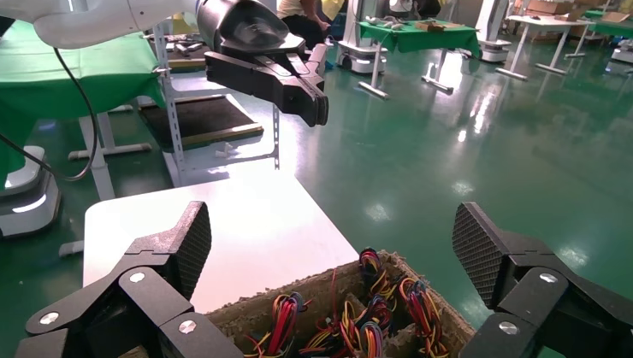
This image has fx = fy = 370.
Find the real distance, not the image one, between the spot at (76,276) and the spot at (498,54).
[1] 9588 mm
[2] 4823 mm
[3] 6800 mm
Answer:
2
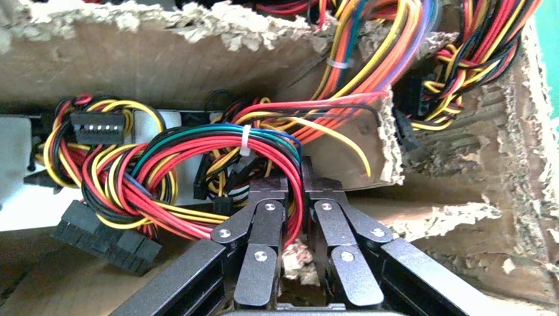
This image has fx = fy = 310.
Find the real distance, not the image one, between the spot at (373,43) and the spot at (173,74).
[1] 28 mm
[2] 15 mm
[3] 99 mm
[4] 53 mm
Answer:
3
